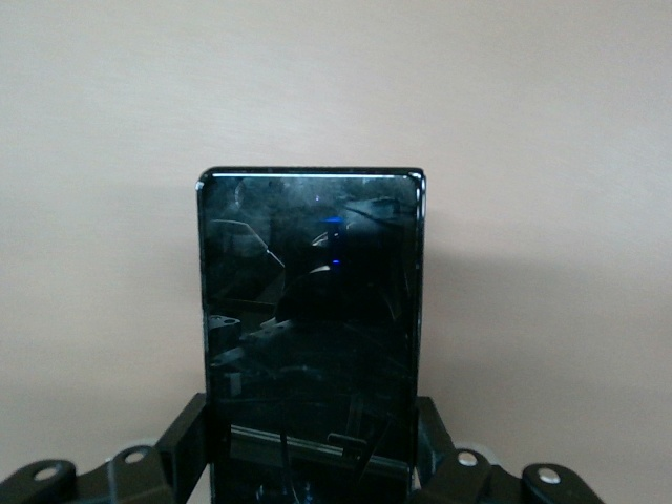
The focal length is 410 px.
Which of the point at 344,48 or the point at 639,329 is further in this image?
the point at 639,329

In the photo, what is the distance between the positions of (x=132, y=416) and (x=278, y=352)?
133 mm

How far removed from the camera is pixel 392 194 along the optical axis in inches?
4.55

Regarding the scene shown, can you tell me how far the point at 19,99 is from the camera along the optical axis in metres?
0.184

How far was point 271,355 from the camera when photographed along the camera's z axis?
0.416 ft

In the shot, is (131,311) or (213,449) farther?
(131,311)

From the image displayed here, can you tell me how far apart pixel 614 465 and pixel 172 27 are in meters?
0.322

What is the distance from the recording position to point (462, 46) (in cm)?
18.9

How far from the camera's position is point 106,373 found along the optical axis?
20.6cm

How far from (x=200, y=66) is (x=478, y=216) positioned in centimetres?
15.0

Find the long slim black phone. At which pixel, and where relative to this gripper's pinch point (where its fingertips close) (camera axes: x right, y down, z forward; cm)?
[312, 315], offset (0.2, -4.4, -4.0)

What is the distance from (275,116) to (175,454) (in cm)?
14.4

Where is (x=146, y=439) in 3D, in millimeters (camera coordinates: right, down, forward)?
(-102, 96, 212)

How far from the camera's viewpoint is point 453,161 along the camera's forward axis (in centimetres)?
19.7

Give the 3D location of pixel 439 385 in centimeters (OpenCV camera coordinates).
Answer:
(5.3, 6.8, 21.4)

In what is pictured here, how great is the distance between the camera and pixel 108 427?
0.691 feet

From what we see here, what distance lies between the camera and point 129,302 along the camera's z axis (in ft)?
0.660

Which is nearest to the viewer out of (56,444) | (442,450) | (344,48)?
(442,450)
